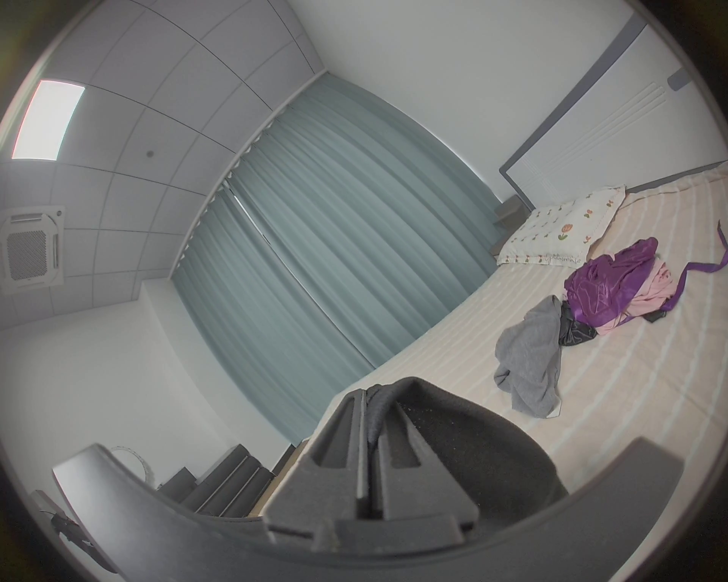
As seen in the photo, which lies farther from the camera: pixel (493,170) or pixel (290,420)? Format: JSON
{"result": "pixel (290,420)"}

Tell me the distance from the viewpoint to pixel (504,266). Answer in m. Format: JSON
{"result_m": 1.01}

Pixel (503,219): less than 2 m from camera? Format: JSON
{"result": true}

Which one is farther, camera-wise: pixel (289,282) or pixel (429,169)? Format: JSON
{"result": "pixel (289,282)"}

